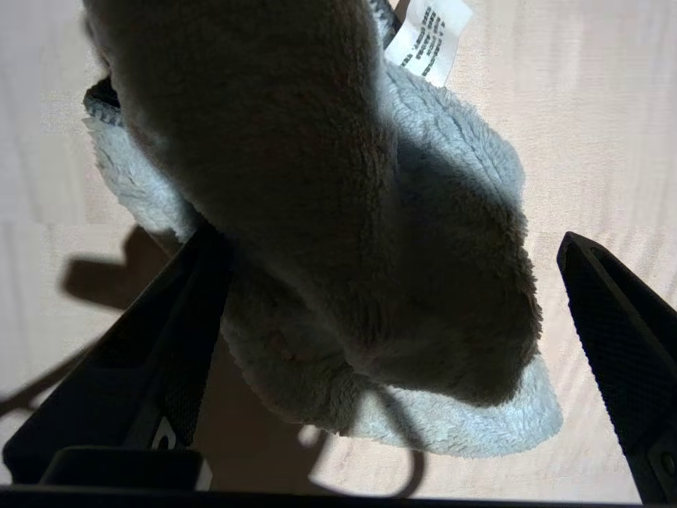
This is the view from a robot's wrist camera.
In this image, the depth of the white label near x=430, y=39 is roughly 5.5 in.
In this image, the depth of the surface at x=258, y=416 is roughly 7.2 in.
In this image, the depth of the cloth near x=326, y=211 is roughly 3.9 in.
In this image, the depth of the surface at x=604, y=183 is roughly 6.8 in.
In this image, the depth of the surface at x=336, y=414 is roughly 5.6 in.
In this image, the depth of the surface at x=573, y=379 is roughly 8.2 in.
